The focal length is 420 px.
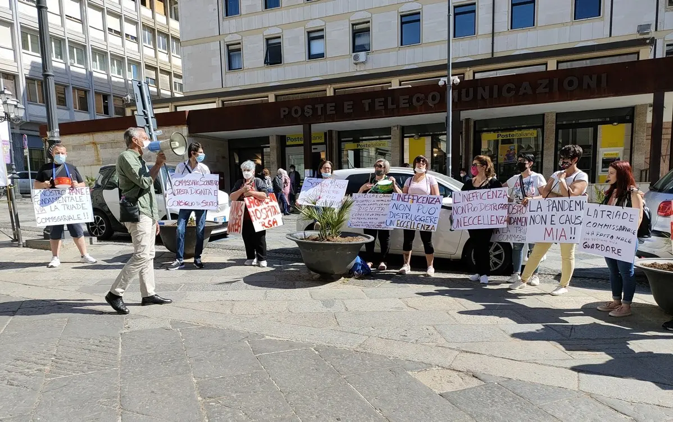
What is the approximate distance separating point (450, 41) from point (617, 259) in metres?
14.0

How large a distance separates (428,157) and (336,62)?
8.66 m

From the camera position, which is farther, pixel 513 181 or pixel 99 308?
pixel 513 181

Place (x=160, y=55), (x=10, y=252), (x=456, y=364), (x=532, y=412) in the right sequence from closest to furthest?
1. (x=532, y=412)
2. (x=456, y=364)
3. (x=10, y=252)
4. (x=160, y=55)

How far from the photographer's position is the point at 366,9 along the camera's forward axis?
23.1 m

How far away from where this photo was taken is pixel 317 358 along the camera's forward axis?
11.0 feet

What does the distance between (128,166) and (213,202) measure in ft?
7.45

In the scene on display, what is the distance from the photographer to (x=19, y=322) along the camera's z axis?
13.4 ft

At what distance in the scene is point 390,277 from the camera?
238 inches

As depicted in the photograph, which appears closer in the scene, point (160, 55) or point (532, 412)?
point (532, 412)

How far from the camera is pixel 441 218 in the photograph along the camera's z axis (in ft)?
20.6

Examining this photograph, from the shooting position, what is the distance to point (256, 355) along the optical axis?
339 centimetres

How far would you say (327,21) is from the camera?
945 inches

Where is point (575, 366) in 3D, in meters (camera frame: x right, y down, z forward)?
(1.85, 1.20, 3.25)

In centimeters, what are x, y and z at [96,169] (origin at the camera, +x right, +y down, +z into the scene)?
(-1194, -207, 2088)

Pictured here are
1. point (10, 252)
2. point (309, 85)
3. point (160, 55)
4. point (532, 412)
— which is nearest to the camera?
point (532, 412)

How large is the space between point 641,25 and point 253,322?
22260 millimetres

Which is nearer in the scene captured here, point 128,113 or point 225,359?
point 225,359

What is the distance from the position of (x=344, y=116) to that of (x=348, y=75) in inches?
289

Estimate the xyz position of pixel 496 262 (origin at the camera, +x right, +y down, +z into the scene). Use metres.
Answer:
(2.37, 0.77, 6.21)

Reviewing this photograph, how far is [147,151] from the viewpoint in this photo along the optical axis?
4812mm

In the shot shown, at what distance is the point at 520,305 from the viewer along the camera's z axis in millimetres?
4727

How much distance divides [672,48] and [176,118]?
2330 cm
